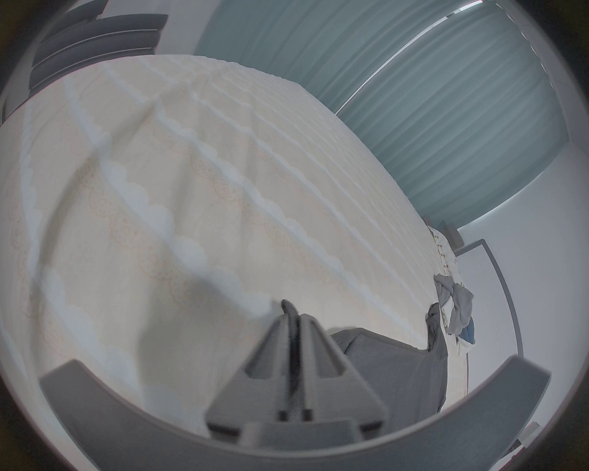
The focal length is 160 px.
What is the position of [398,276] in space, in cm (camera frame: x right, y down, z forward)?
(19.6, 7.6, 25.8)

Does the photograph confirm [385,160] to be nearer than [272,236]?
No

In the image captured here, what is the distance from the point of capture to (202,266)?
89 millimetres

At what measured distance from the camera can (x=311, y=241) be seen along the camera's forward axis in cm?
15.7

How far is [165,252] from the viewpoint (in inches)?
3.08

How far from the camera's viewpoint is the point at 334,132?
1.616 ft

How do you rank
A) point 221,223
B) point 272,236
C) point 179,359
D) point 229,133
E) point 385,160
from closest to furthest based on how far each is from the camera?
point 179,359 < point 221,223 < point 272,236 < point 229,133 < point 385,160

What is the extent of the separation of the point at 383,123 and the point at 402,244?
1.153 m

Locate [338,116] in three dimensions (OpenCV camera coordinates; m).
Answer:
(0.351, -0.933, 1.038)

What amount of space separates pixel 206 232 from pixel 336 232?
144 millimetres

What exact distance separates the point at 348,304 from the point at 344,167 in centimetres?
30.0

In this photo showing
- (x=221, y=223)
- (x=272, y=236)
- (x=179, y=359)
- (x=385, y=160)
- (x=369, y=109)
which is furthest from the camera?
(x=385, y=160)

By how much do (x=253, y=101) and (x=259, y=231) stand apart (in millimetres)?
290

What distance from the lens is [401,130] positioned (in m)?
0.947

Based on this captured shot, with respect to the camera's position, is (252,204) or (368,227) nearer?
(252,204)

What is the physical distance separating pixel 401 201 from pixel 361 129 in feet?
2.476

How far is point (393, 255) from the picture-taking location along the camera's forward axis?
0.278 meters

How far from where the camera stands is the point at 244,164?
149 mm

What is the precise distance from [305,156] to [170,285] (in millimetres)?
245

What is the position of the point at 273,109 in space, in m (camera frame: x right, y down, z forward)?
(-0.042, -0.260, 0.276)

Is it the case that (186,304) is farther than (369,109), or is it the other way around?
(369,109)

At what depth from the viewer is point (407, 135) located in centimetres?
95.3

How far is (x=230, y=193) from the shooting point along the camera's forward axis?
12.5 centimetres
